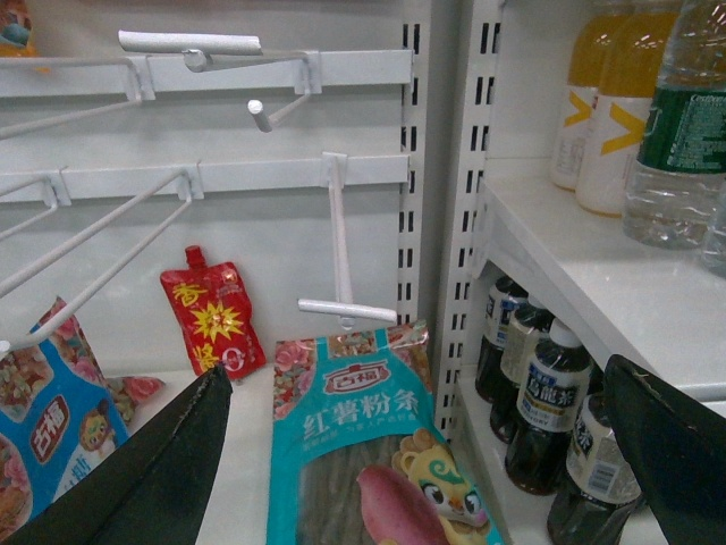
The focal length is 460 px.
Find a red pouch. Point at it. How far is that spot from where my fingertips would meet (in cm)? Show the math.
Where the fingertips would meet: at (412, 386), depth ~ 10.0 cm
Red pouch: at (210, 318), depth ~ 55.0 cm
Ahead = object depth - fingertip depth = 55.0 - 10.0 = 45.0 cm
Right of the fingertips ~ -20.5 cm
Down from the fingertips ~ 2.0 cm
Straight-line distance = sqrt(ahead**2 + right**2 + down**2) = sqrt(45.0**2 + (-20.5)**2 + 2.0**2) = 49.5 cm
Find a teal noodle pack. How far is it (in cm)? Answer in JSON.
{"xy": [363, 454], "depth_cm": 42.6}
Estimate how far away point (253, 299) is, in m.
0.563
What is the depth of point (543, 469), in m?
0.479
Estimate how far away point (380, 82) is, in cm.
43.3
